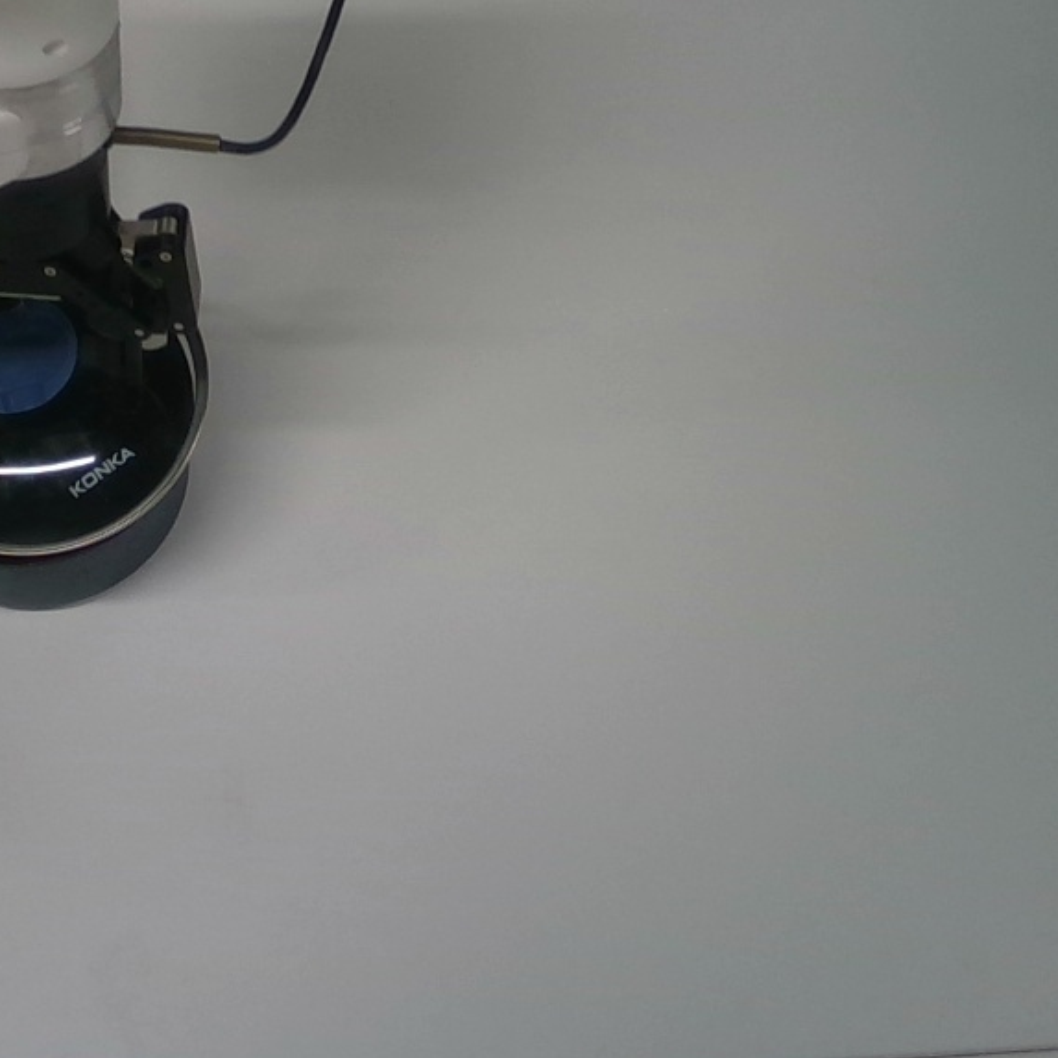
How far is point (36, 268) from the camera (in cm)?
69.8
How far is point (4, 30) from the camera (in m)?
0.563
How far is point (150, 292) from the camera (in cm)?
74.5
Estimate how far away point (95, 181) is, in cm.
65.9
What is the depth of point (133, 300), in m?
0.748
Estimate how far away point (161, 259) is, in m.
0.698
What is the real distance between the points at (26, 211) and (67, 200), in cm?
1.7
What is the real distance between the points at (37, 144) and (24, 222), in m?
0.049
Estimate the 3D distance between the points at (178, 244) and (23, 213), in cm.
7.9
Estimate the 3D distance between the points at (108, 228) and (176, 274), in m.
0.036
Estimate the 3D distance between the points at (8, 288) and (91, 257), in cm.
4.5
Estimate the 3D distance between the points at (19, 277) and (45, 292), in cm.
1.5
